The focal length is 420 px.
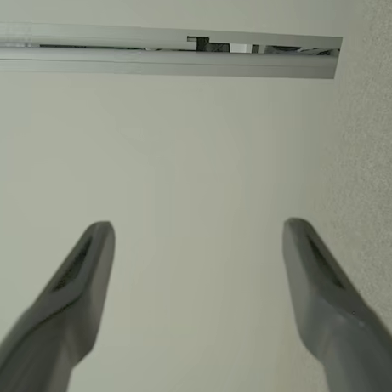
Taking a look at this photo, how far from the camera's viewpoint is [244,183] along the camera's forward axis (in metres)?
0.76

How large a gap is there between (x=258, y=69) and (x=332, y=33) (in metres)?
0.13

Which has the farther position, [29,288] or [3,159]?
[29,288]

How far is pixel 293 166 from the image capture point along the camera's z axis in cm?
74.7

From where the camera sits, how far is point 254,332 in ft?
3.01

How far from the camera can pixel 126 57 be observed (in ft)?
2.19

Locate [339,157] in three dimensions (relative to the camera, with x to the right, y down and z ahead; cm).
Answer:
(11.3, -3.0, 32.8)

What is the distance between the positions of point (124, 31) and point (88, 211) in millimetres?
327

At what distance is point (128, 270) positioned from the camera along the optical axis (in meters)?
0.84

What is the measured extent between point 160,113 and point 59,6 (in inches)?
8.68

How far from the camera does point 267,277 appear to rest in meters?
0.85

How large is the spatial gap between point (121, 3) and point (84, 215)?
37.4cm

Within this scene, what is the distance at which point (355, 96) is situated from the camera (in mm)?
309

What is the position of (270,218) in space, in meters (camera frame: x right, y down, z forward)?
(0.141, 0.042, 0.793)

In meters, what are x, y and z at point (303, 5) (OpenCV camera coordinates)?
(0.162, -0.288, 0.631)

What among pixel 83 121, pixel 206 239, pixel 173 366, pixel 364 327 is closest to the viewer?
pixel 364 327

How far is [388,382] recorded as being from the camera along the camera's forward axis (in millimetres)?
65

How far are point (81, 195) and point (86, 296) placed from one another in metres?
0.71

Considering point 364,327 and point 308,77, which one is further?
point 308,77

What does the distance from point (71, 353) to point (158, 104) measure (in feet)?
2.12

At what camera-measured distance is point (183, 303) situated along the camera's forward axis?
88.1 cm

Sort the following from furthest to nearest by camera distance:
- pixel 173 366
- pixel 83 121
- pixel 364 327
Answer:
1. pixel 173 366
2. pixel 83 121
3. pixel 364 327

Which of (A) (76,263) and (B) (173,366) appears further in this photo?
(B) (173,366)
